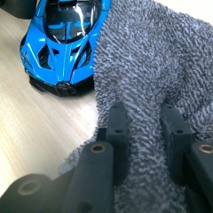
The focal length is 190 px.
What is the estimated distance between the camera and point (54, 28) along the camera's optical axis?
0.475 ft

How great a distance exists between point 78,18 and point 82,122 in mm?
76

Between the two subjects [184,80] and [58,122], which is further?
[58,122]

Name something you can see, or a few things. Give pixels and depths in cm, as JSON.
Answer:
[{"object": "limp grey cloth", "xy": [176, 67], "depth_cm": 9.4}]

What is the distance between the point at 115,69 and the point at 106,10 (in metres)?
0.077

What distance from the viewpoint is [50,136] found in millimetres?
134

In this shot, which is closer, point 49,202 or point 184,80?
point 49,202

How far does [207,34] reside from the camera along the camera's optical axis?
0.094m

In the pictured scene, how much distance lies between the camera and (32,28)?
0.149m

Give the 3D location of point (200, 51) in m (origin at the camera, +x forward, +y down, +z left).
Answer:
(0.092, -0.027, -0.047)

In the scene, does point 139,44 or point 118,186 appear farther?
point 139,44

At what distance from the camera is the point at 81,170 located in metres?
0.057

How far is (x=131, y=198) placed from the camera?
0.067 metres

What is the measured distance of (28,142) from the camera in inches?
5.33

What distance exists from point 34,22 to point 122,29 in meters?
0.085

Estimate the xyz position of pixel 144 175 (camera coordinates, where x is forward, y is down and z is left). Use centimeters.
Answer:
(6.9, 2.5, -1.4)

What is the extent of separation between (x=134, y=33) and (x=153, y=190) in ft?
0.246

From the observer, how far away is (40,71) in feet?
0.450
